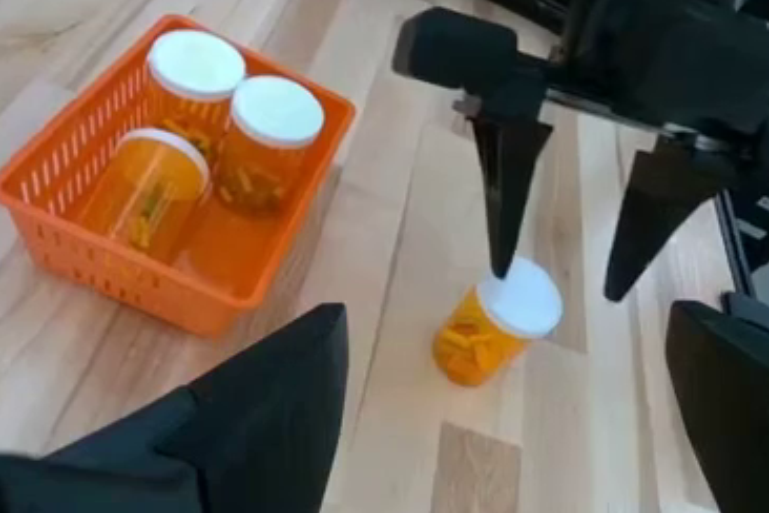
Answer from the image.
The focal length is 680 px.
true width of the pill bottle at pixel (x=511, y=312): 4.0cm
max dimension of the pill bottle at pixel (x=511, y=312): 7.7cm
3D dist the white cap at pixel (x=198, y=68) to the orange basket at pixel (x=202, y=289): 11.8cm
